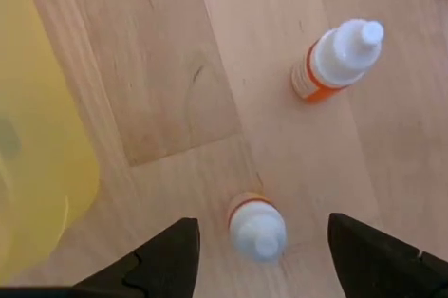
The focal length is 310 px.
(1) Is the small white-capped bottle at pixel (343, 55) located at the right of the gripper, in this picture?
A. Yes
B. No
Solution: A
